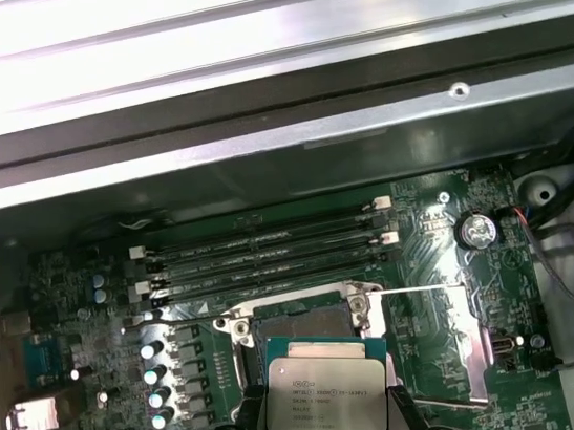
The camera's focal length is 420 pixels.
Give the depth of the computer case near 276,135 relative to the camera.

10.4 centimetres.

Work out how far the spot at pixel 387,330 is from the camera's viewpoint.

24.1 centimetres.

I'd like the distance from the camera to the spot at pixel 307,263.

24.7 centimetres.

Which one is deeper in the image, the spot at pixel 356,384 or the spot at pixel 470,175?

The spot at pixel 470,175.

